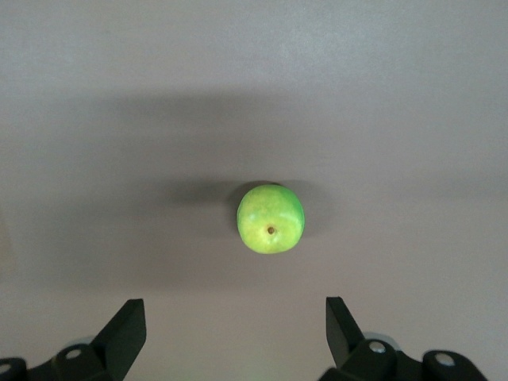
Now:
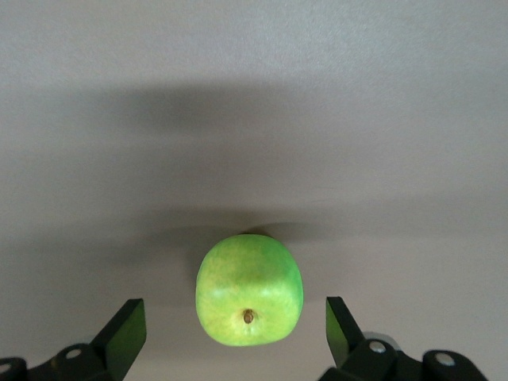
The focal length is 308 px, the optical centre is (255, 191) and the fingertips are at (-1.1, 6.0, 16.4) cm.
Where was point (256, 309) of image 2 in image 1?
[276, 225]
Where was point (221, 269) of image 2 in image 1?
[256, 200]
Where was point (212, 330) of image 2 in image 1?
[248, 238]
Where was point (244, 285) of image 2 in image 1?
[269, 209]
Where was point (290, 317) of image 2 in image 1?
[296, 231]
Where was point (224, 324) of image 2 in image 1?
[256, 233]
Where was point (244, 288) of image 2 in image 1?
[270, 210]
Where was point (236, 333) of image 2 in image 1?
[263, 241]
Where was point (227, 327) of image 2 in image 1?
[258, 236]
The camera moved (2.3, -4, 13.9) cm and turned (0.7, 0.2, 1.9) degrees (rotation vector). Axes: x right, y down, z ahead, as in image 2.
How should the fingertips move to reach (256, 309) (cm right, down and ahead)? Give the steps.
Same point in image 1: (276, 225)
Lens distortion: small
With the camera's turn undone = (276, 225) rotated by (-0.7, -0.2, -1.9) degrees = (276, 228)
Parallax in y = 228 - 309 = -81 px
Pixels from centre = 228 - 191 = 37 px
Depth = (focal length * move down - pixels from centre * move ahead) / parallax = (308 * (-4) - 37 * 13.9) / (-81) = (-1232 - 514.3) / (-81) = -1746.3 / (-81) = 21.6 cm
Right of the camera = (x - centre x) * depth / focal length = (256 - 255) * 21.6 / 308 = 0.1 cm
Down from the camera = (y - centre y) * depth / focal length = (309 - 191) * 21.6 / 308 = 8.3 cm
From the fingertips = (right, down, depth) - fingertips = (0.1, 8.3, 21.6) - (-1.1, 6.0, 16.4) = (1.2, 2.3, 5.2) cm
Would closing now pinch that exact spot? no
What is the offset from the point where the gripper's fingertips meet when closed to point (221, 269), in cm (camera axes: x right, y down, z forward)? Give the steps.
Same point in image 1: (256, 200)
Lens distortion: small
With the camera's turn undone = (256, 200) rotated by (-0.7, -0.2, -1.9) degrees = (255, 204)
Parallax in y = 204 - 269 = -65 px
Pixels from centre = 204 - 191 = 13 px
Depth = (focal length * move down - pixels from centre * move ahead) / parallax = (308 * (-4) - 13 * 13.9) / (-65) = (-1232 - 180.7) / (-65) = -1412.7 / (-65) = 21.7 cm
Right of the camera = (x - centre x) * depth / focal length = (221 - 255) * 21.7 / 308 = -2.4 cm
Down from the camera = (y - centre y) * depth / focal length = (269 - 191) * 21.7 / 308 = 5.5 cm
From the fingertips = (right, down, depth) - fingertips = (-2.4, 5.5, 21.7) - (-1.1, 6.0, 16.4) = (-1.3, -0.5, 5.3) cm
Would closing now pinch that exact spot? no
